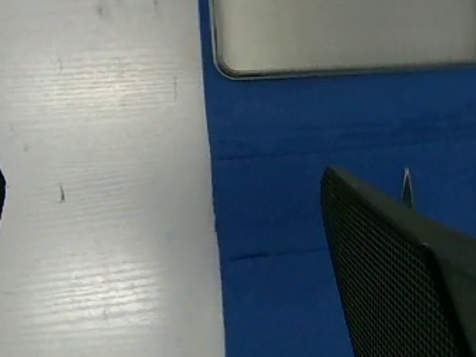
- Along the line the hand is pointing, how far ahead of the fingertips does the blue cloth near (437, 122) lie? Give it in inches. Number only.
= 6.0
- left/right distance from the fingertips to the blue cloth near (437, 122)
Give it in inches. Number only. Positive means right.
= +7.1
